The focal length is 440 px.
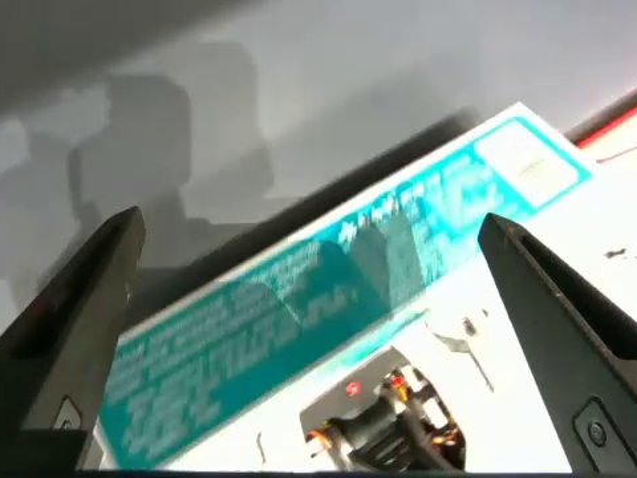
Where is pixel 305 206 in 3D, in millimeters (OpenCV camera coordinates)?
(-6, -15, 201)

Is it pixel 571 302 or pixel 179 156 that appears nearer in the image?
pixel 571 302

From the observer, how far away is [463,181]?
18.0 cm

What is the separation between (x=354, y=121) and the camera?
210 mm

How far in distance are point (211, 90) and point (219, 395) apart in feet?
0.442

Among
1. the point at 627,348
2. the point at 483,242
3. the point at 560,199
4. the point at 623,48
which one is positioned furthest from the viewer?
the point at 623,48

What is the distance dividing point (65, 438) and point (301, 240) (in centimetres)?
11.4

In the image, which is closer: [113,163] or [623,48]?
[113,163]

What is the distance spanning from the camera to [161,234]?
186mm

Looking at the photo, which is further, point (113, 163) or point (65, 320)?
point (113, 163)

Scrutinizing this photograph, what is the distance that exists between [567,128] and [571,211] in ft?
0.269

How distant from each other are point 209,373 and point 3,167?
0.130m

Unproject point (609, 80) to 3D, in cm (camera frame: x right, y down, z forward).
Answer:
(15.3, -8.4, 24.5)

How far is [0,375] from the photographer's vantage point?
0.071 meters

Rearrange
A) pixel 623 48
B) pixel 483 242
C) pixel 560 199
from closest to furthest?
pixel 483 242, pixel 560 199, pixel 623 48

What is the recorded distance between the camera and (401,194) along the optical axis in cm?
17.7

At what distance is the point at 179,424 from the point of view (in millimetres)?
135

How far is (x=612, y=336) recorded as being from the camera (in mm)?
92

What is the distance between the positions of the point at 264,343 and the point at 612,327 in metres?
0.097

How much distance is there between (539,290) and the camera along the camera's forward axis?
104 mm

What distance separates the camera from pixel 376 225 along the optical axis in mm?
170

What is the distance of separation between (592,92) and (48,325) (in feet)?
0.885

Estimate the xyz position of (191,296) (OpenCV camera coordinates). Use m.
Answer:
(-0.046, 0.021, 0.156)
